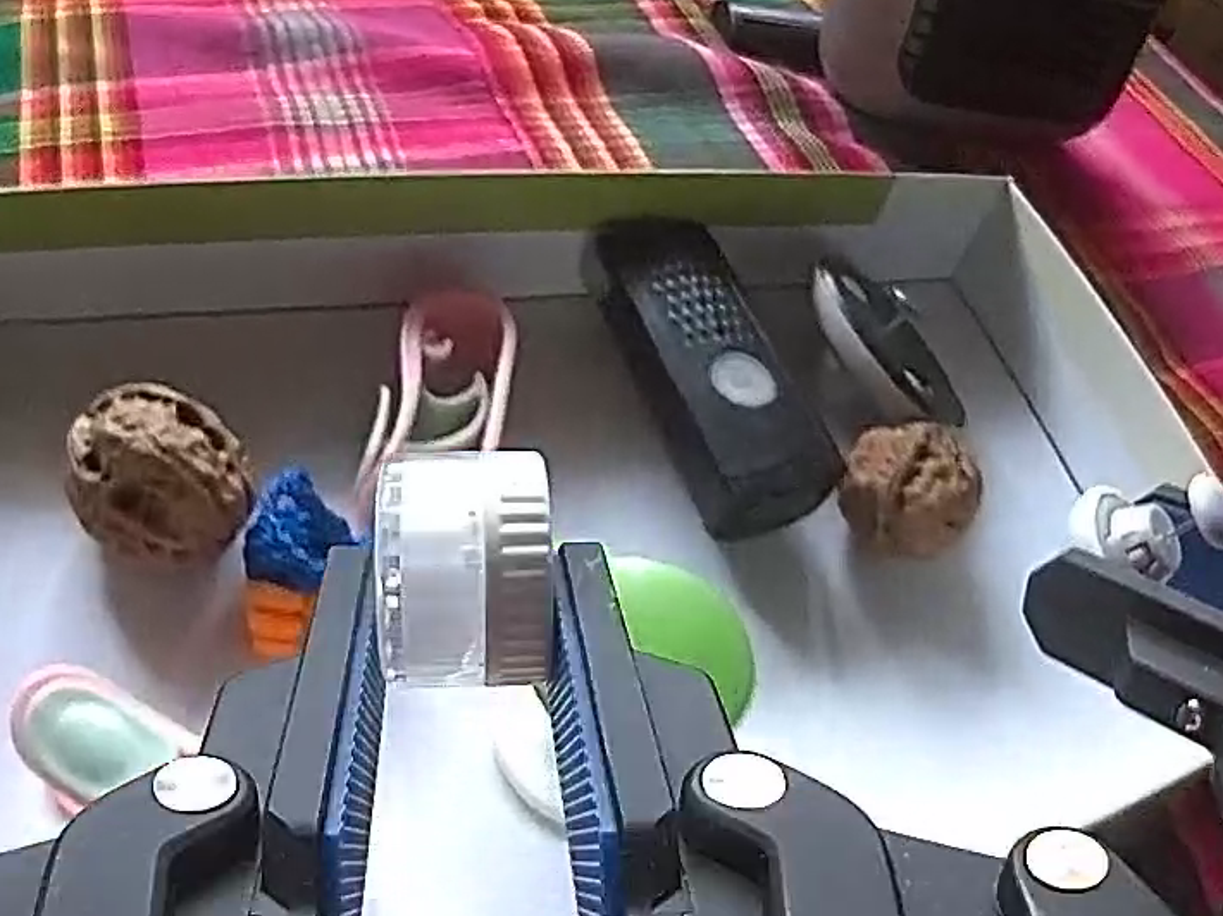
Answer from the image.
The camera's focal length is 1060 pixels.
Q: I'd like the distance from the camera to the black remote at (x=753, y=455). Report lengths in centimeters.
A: 18.3 cm, roughly.
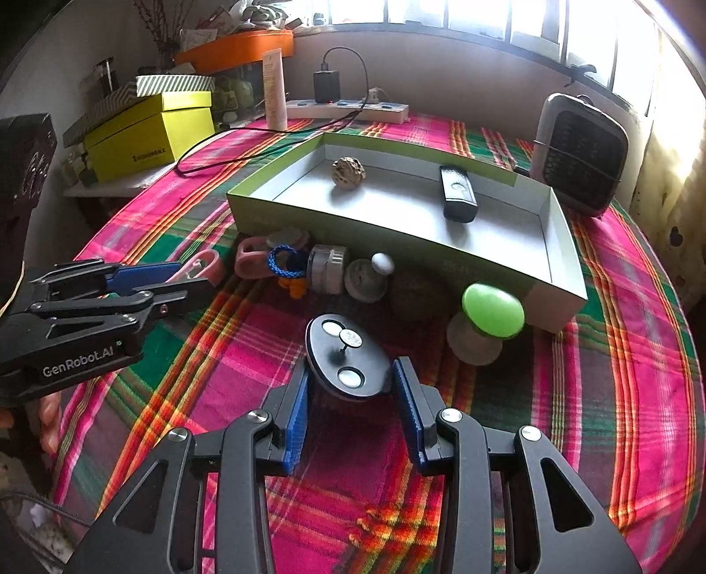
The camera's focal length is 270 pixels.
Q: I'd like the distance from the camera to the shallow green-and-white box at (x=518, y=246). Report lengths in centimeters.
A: 18.4 cm, roughly.
